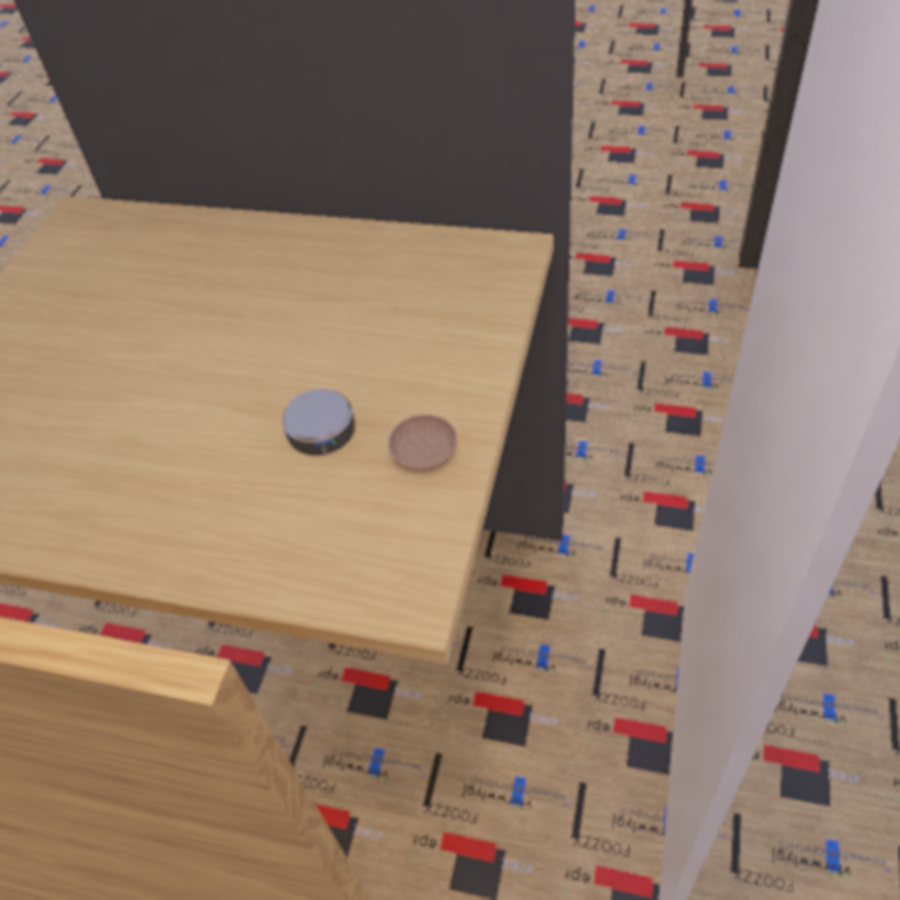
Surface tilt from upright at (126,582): 89 deg
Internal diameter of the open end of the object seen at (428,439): 3.0in
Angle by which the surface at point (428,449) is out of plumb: 90 deg
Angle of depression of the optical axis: 50 deg
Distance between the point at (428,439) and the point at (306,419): 5.8in
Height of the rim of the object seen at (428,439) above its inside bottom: 0.6in
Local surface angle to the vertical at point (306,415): 90 deg
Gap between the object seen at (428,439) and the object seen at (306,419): 1.9in
